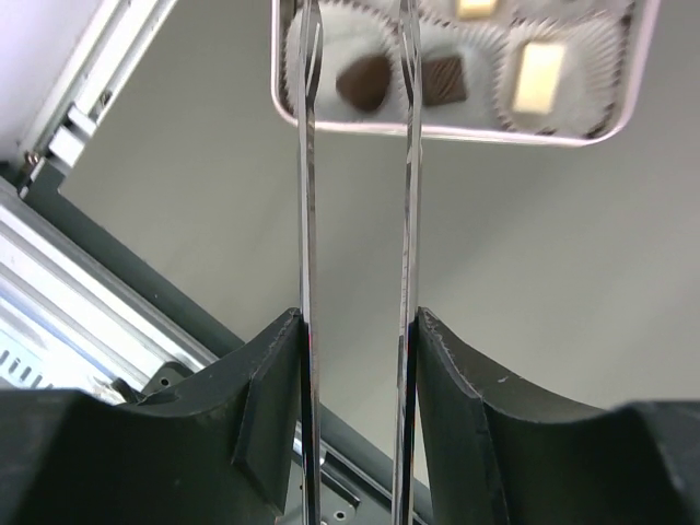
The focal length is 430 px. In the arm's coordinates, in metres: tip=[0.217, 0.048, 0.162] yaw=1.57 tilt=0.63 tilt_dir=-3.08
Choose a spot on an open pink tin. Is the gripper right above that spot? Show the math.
Open pink tin: pixel (459, 130)
Where the gripper would land: (371, 237)
Offset right in the picture ≈ 0.048 m
Offset up in the picture ≈ 0.067 m
Picture right, in the arm's axes = (cos(yaw), sin(yaw)) = (cos(1.57), sin(1.57)) = (0.001, 1.000)
Picture up, in the arm's axes = (-sin(yaw), cos(yaw)) = (-1.000, 0.001)
Move = offset right × picture right + offset up × picture up = 0.048 × (0.001, 1.000) + 0.067 × (-1.000, 0.001) = (-0.067, 0.048) m
Goal = tip + move = (0.217, 0.048) + (-0.067, 0.048) = (0.150, 0.096) m
Distance to move = √((-0.067)² + 0.048²) = 0.082 m
Lined up (within 0.02 m)? 0.082 ≥ 0.02, so no
